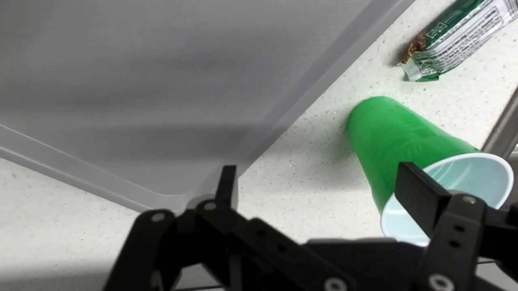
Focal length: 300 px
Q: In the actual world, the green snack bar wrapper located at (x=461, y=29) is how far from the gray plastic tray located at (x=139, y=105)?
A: About 27.4 cm.
